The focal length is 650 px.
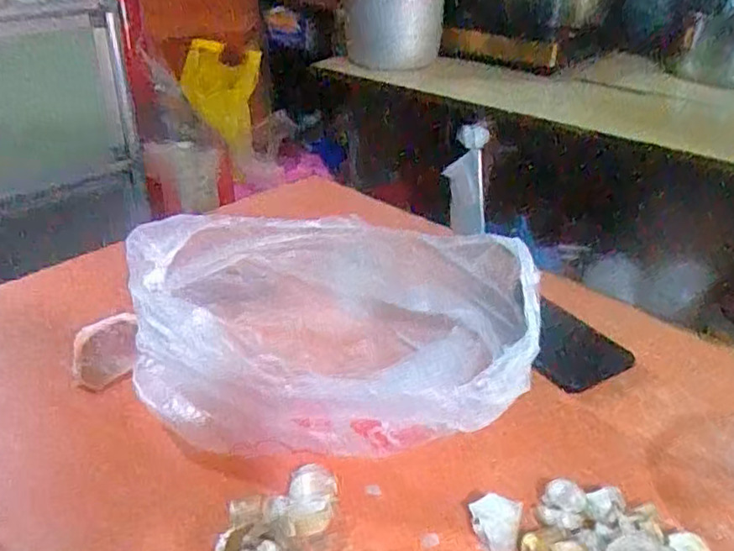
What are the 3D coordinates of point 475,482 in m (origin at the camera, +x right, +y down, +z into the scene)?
(0.070, 0.133, 0.415)

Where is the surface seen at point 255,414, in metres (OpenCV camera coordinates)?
(-0.072, 0.090, 0.418)

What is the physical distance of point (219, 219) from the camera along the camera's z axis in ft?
1.447

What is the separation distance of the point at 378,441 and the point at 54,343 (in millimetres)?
283

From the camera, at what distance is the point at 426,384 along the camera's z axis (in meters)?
0.425

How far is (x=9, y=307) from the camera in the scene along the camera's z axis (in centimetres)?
55.4

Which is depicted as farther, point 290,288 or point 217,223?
point 290,288

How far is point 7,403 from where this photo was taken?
0.490 meters

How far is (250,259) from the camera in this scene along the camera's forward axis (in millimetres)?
484

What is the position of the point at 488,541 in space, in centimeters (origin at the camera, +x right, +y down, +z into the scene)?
(7.0, 15.3, 37.2)

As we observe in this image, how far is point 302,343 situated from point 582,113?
0.922ft

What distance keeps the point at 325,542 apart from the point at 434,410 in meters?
0.108

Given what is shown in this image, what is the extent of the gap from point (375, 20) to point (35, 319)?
0.437 meters

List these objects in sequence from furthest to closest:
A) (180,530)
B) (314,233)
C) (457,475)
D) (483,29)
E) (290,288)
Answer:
1. (290,288)
2. (314,233)
3. (457,475)
4. (180,530)
5. (483,29)

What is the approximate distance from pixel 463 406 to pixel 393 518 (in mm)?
84

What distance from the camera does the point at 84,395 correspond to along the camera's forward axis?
1.596 feet

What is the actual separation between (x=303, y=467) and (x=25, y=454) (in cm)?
20.2

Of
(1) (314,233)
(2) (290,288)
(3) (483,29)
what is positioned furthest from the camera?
(2) (290,288)

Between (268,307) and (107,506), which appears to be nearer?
(107,506)

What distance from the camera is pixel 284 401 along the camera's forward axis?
415 millimetres

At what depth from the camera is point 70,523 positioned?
389 mm

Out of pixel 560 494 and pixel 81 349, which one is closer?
pixel 560 494

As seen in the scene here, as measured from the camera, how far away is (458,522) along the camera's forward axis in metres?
0.388
